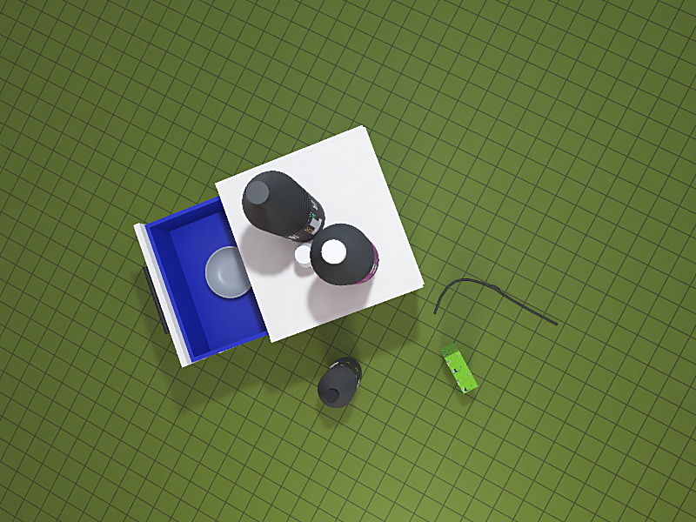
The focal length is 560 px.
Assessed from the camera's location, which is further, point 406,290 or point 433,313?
point 433,313

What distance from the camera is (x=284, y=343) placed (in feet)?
5.106

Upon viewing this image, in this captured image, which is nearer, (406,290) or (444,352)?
(406,290)

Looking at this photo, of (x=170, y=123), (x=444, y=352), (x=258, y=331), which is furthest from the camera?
(x=170, y=123)

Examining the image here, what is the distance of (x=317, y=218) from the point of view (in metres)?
0.941

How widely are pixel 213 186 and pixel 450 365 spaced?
2.706 feet

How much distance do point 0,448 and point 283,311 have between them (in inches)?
46.42

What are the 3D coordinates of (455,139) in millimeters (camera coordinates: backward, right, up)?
(-1527, 295, 334)

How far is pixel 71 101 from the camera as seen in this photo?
164.5 cm

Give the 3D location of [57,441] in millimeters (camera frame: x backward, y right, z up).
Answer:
(-1614, -843, -525)

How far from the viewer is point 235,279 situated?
1.161 meters

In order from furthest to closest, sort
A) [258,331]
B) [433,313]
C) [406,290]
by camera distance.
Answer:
[433,313], [258,331], [406,290]

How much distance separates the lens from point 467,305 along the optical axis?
150.9 cm

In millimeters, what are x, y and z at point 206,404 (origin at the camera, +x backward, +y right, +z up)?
(-1573, -400, -405)

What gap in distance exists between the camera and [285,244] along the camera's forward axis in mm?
1027

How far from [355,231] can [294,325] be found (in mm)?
317

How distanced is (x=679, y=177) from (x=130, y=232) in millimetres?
1521

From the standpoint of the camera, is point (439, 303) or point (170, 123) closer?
point (439, 303)

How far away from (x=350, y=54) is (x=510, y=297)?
809 mm

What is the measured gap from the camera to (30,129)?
1.656 meters

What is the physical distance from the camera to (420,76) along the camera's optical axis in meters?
1.542

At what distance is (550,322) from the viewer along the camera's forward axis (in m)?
1.480

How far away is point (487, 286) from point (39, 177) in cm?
133.8
